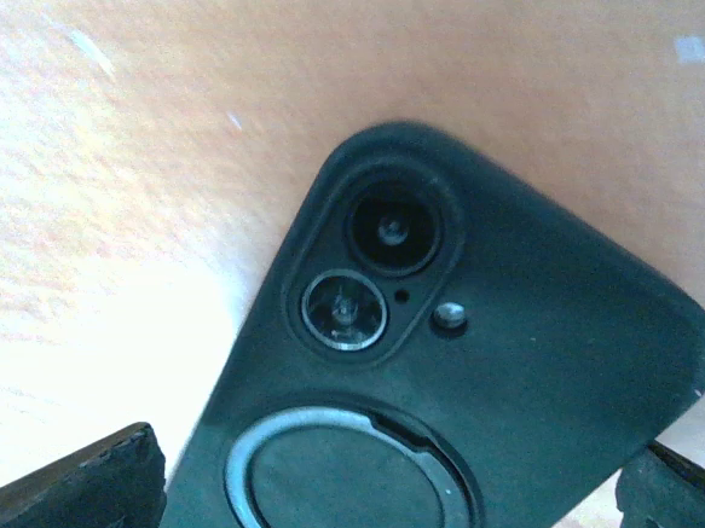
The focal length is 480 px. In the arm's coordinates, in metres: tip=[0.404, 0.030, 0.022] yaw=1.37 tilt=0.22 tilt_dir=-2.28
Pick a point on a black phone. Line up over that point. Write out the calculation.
Black phone: at (452, 359)
Going straight down, the gripper lands at: (393, 448)
Error right in the picture ≈ 0.011 m
Error up in the picture ≈ 0.022 m
Picture right, in the arm's axes = (cos(yaw), sin(yaw)) = (cos(1.37), sin(1.37)) = (0.199, 0.980)
Picture up, in the arm's axes = (-sin(yaw), cos(yaw)) = (-0.980, 0.199)
Move = error right · picture right + error up · picture up = 0.011 · (0.199, 0.980) + 0.022 · (-0.980, 0.199) = (-0.019, 0.015) m
New position = tip + move = (0.404, 0.030) + (-0.019, 0.015) = (0.385, 0.045) m
Distance to move = √((-0.019)² + 0.015²) = 0.024 m
Already lined up (within 0.02 m)? 0.024 ≥ 0.02, so no
